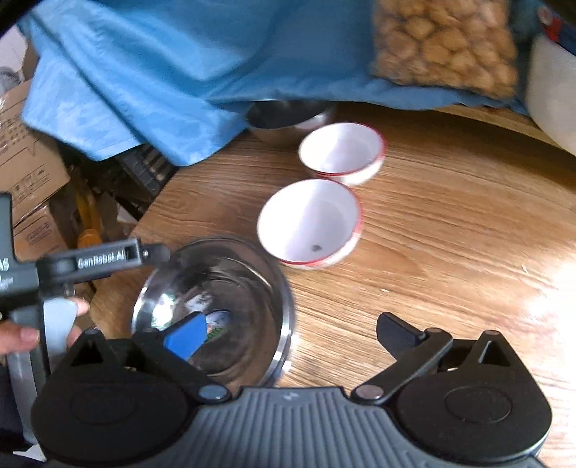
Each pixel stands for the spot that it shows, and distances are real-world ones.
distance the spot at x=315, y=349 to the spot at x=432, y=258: 12.3 cm
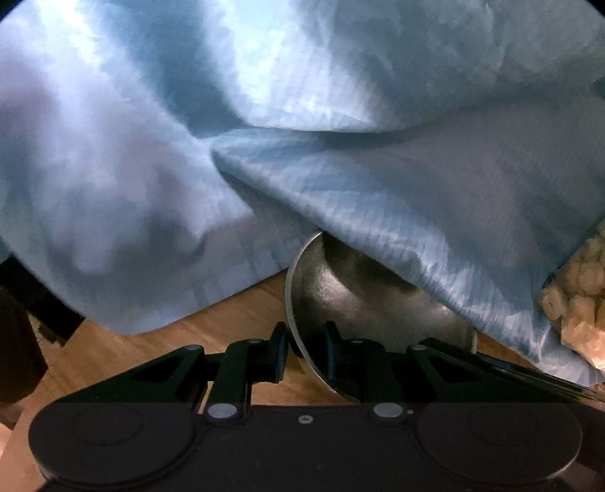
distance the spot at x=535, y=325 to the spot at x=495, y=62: 14.2 cm
